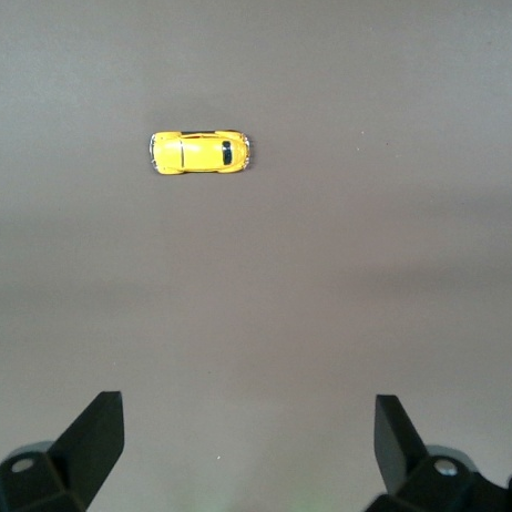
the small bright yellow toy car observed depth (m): 0.472
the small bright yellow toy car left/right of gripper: left
